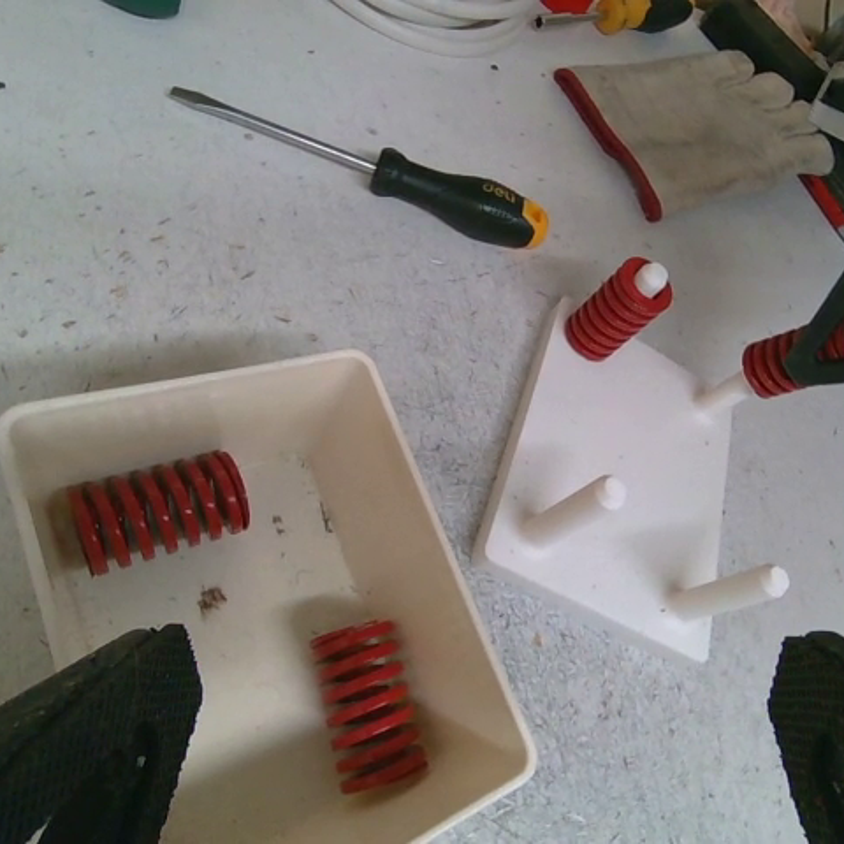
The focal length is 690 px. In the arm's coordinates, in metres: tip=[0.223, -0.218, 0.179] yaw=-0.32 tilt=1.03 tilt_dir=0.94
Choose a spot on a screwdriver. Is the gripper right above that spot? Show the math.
Screwdriver: at (473, 206)
Where the gripper would land: (266, 753)
Gap right in the image ≈ 0.062 m
Gap up in the image ≈ 0.260 m
Image right, in the arm's axes = (cos(yaw), sin(yaw)) = (cos(-0.32), sin(-0.32)) = (0.949, -0.315)
Image up, in the arm's axes = (-sin(yaw), cos(yaw)) = (0.315, 0.949)
Move = gap right × image right + gap up × image up = 0.062 × (0.949, -0.315) + 0.260 × (0.315, 0.949) = (0.141, 0.227) m
Goal = tip + move = (0.223, -0.218) + (0.141, 0.227) = (0.364, 0.009) m
Distance to move = √(0.141² + 0.227²) = 0.267 m
Lined up (within 0.02 m)? 0.267 ≥ 0.02, so no
